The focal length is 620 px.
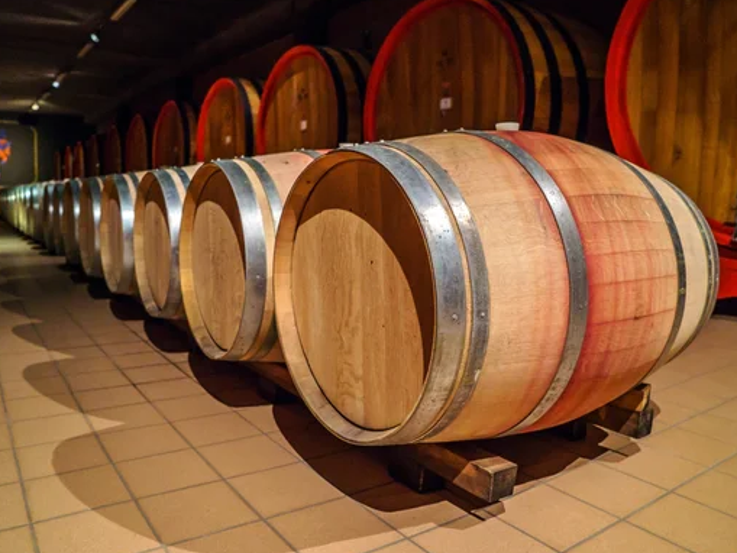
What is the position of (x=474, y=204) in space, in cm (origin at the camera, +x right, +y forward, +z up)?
(25, 149, 17)

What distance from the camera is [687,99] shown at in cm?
251

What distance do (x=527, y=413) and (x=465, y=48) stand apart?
204 cm

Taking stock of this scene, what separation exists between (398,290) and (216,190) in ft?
4.30

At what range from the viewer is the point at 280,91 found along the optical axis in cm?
450

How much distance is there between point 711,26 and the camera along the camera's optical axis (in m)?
2.41

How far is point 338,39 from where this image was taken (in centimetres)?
530

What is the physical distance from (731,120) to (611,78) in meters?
0.50

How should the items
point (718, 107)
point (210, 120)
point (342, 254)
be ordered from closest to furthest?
point (342, 254) → point (718, 107) → point (210, 120)

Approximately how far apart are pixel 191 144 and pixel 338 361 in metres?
5.13

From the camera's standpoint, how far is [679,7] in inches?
97.0

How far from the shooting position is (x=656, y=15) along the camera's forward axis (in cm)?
253

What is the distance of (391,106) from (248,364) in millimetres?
1718

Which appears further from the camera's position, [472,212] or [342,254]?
[342,254]

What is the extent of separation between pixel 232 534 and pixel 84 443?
819 mm

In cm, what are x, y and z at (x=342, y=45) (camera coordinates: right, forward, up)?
(-22, 526, 197)

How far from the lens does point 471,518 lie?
1.59m

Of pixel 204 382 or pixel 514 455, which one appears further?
pixel 204 382

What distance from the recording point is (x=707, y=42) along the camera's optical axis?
243 cm

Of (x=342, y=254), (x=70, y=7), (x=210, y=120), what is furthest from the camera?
(x=70, y=7)

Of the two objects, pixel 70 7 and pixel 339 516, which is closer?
pixel 339 516

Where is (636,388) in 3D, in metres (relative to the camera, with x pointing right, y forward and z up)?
(0.91, 2.12, -0.38)

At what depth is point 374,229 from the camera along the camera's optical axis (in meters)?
1.70
